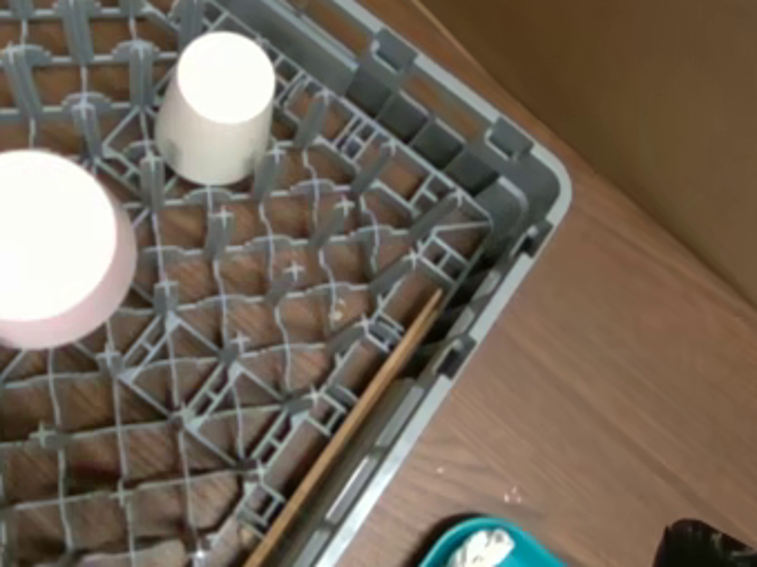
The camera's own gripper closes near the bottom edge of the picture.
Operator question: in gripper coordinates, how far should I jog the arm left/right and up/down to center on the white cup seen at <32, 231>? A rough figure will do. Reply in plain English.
Shift 0.15 m left and 0.07 m down.
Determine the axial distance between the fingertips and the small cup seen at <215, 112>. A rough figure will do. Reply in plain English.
Something like 0.35 m.
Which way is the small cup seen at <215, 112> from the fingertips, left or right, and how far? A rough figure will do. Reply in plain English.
0.05 m left.
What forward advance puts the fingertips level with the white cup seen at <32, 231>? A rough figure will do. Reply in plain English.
Approximately 0.30 m.
